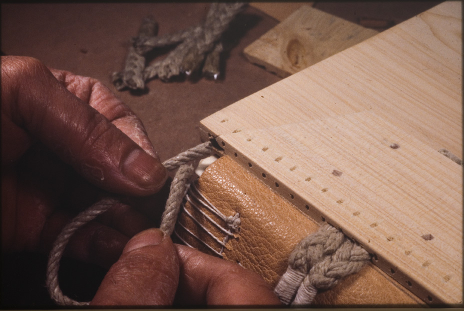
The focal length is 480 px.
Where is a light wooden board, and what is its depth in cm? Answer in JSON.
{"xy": [304, 40], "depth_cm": 43.5}
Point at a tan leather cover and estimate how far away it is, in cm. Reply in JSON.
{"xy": [273, 236], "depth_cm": 22.1}
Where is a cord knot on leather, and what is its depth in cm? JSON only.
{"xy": [319, 265], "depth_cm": 21.0}
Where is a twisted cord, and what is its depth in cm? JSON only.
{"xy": [109, 203], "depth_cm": 23.8}
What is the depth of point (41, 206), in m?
0.263
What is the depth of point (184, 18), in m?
0.480
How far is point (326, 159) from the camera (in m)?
0.232
